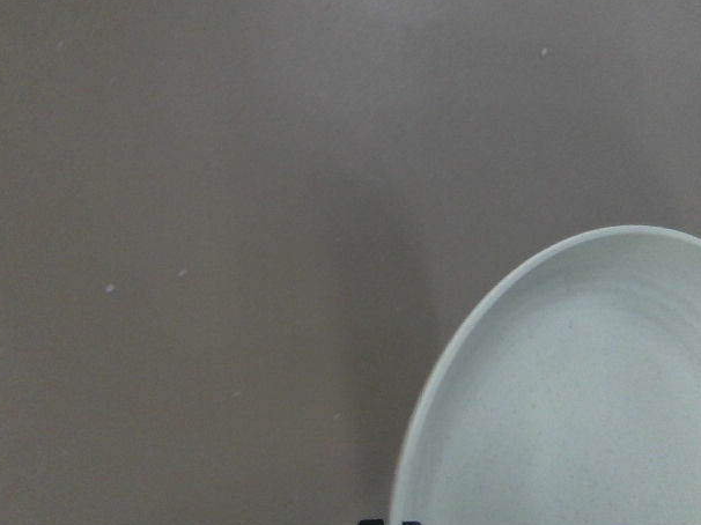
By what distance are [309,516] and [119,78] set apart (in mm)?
199

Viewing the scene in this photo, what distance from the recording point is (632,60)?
0.334 metres

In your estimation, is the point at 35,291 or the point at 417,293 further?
the point at 417,293

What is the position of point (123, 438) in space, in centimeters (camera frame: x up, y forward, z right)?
(-6.8, 20.8, -8.8)

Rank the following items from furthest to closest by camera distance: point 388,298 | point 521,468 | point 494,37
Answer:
point 494,37 → point 388,298 → point 521,468

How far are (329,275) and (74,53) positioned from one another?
0.135m

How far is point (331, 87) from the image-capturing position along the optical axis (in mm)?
251

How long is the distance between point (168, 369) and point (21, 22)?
14.3 centimetres

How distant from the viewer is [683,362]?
21.9cm

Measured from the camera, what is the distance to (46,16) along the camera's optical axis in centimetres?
20.5

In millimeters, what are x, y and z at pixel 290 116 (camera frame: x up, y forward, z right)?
(66, 242, -27)

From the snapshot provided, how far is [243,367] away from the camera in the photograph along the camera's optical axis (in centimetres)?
22.7

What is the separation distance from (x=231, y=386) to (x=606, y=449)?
15.1 centimetres

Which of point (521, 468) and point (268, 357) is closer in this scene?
point (521, 468)

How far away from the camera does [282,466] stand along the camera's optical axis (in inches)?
9.10

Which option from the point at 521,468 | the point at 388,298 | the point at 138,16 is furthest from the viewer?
the point at 388,298

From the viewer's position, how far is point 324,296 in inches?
9.58

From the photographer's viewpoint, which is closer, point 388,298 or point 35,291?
point 35,291

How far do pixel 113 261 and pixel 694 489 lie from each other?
250 mm

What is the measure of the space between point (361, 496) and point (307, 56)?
7.97 inches

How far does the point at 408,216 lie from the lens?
263 millimetres

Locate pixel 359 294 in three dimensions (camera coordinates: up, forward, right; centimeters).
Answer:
(-1.5, 25.0, 0.4)

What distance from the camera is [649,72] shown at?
1.115 feet
